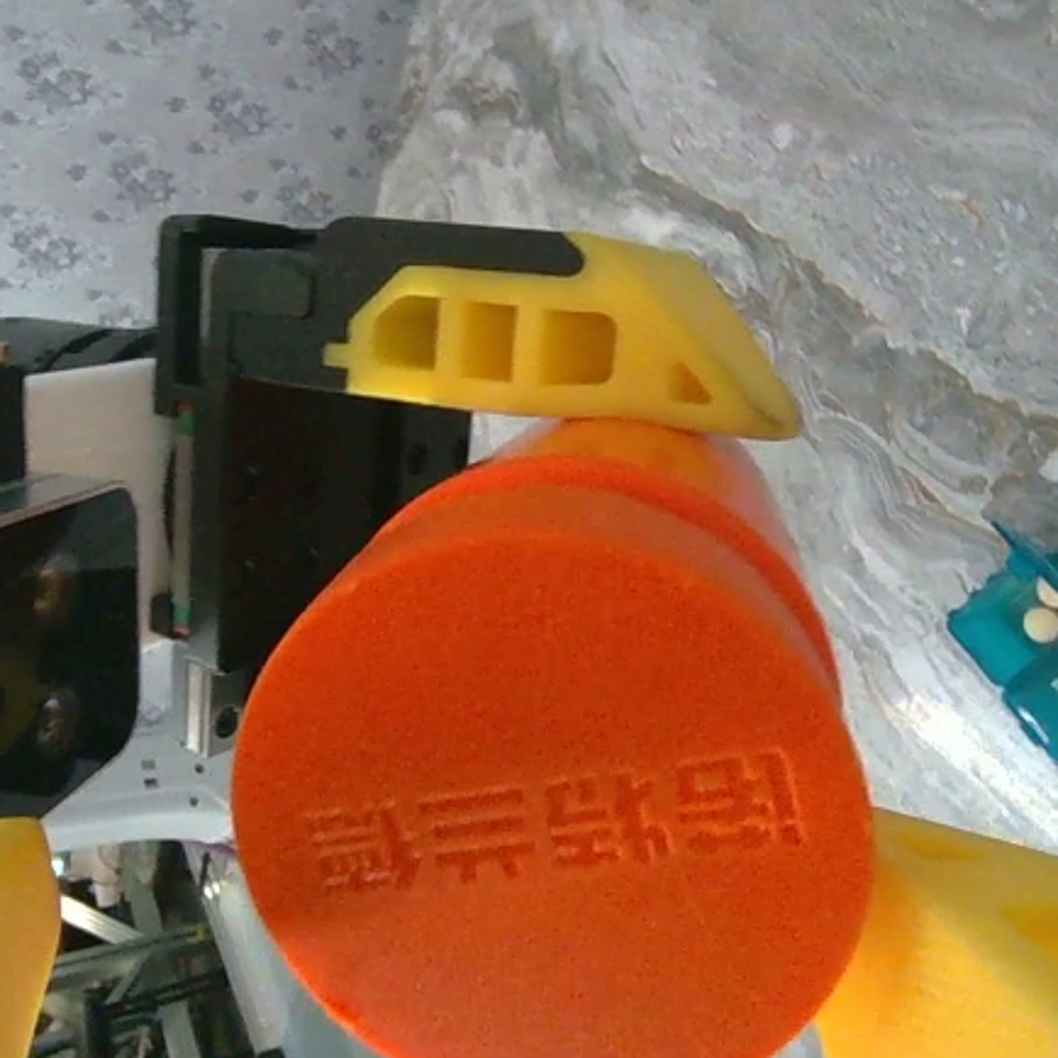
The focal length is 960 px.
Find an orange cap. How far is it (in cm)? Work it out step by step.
Pixel: (554, 810)
Opposite edges: (240, 750), (854, 750)
Size in pixels = 854 − 240 = 614 px
True size ≈ 4.6 cm
Depth = focal length × true size / size in pixels = 960 × 4.6 / 614 = 7.2 cm
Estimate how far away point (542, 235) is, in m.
0.129
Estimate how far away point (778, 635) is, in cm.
6.7
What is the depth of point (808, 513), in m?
0.388
